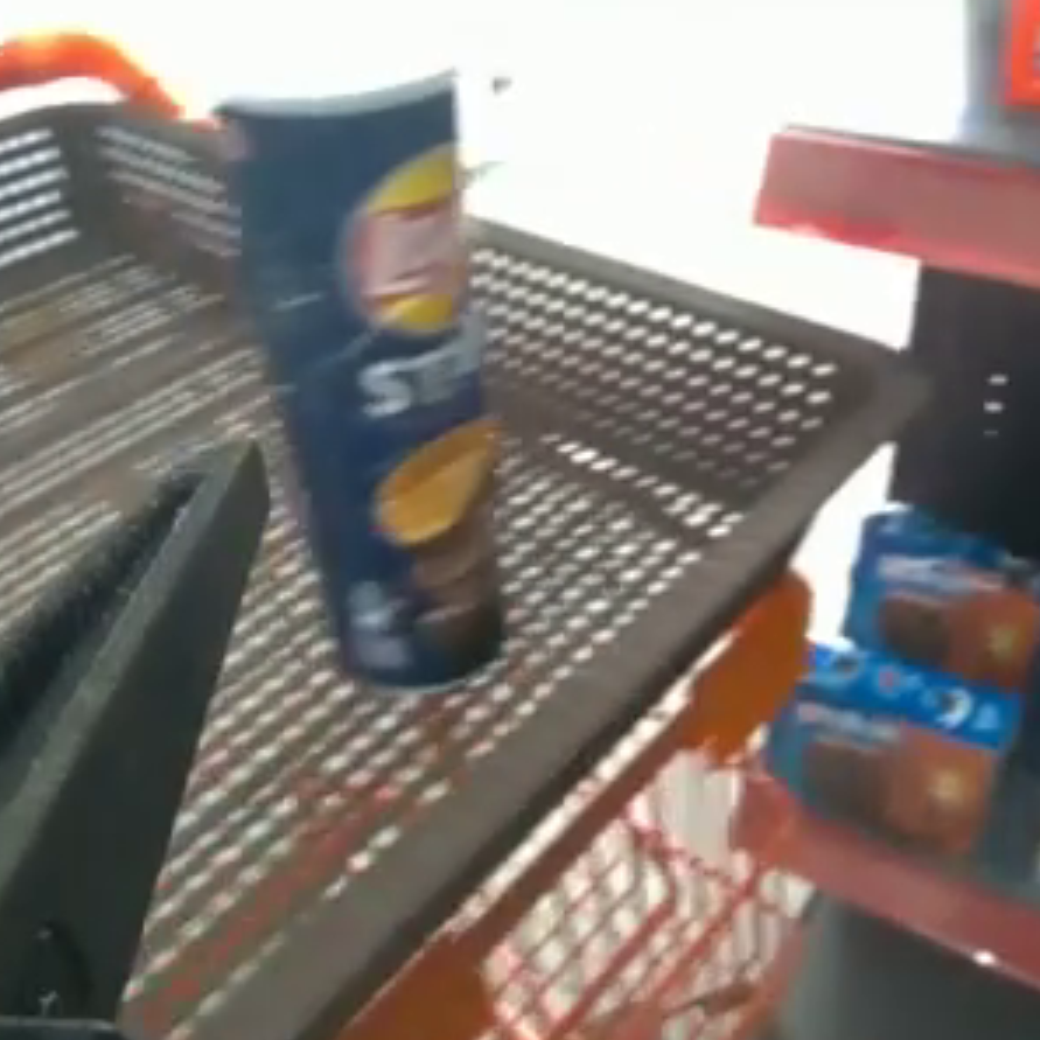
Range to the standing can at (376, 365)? About 0.295 m.
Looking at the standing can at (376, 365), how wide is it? Roughly 0.055 m.
